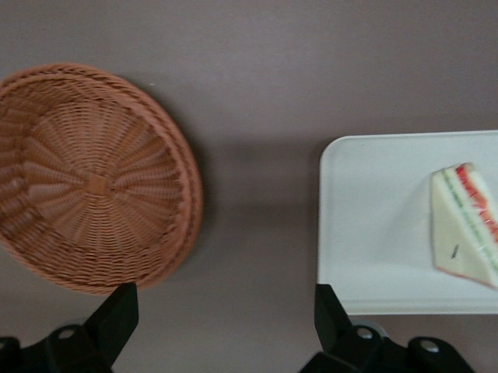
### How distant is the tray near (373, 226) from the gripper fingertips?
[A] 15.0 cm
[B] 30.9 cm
[B] 30.9 cm

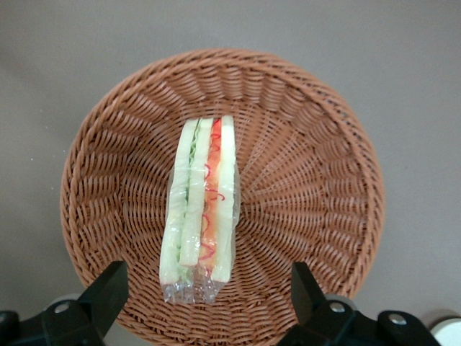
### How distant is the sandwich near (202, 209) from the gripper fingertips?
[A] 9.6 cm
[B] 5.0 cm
[B] 5.0 cm

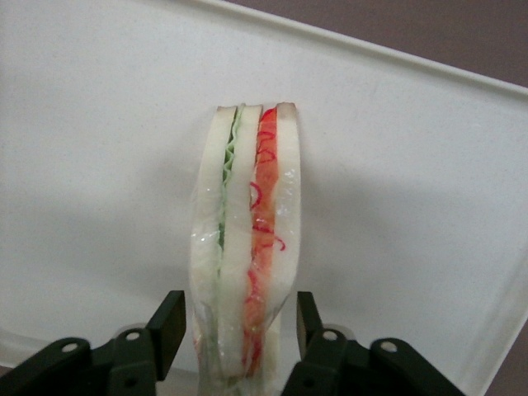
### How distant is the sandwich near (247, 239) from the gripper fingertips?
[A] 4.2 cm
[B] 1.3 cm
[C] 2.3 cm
[A] 4.2 cm

